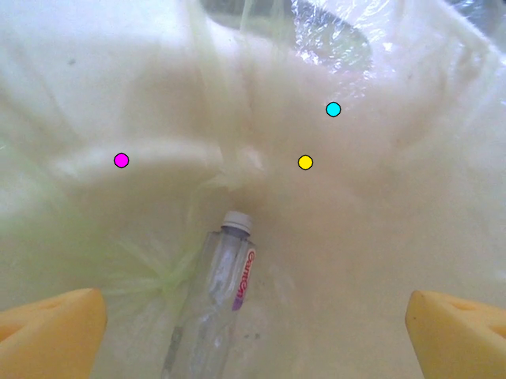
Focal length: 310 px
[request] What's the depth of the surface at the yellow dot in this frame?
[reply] About 0.209 m.
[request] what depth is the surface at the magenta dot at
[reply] It's 0.224 m away.
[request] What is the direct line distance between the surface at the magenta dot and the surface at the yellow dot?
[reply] Approximately 0.131 m.
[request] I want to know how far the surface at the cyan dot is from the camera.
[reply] Close to 0.180 m.
